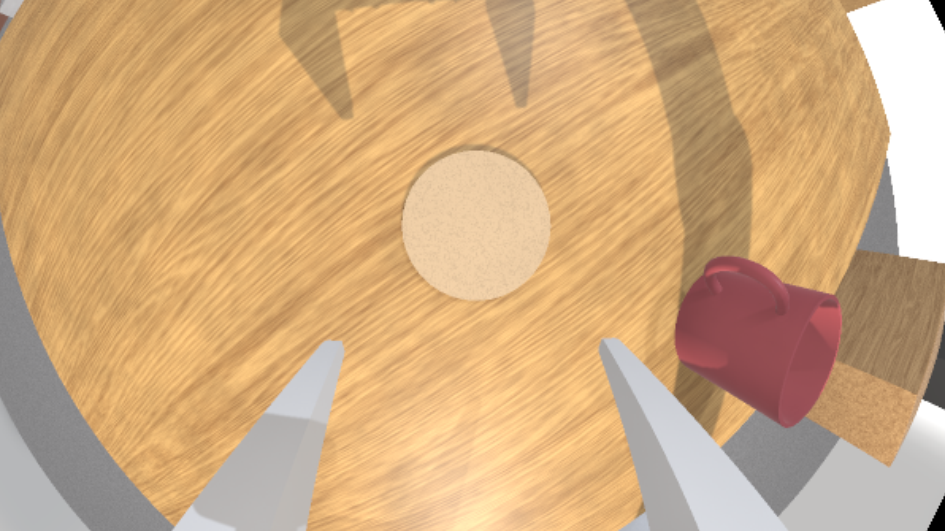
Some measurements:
Question for the scene: gripper goes 42 mm ahead in its facing direction — is the coaster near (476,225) still beyond it? Reply YES or NO.
=> YES
Are the gripper fingertips closer than 90 mm to the mug? Reply YES or NO.
=> NO
left or right to line up w/ pixel (577,482)?
=> Right
The gripper needs to line up with the coaster; what side-to-side move does that take?
=> 7 mm to the right
Which direction along each gripper axis, and how far, to get the fingertips on pixel (267,186)?
=> 129 mm to the left, 30 mm up, 109 mm forward
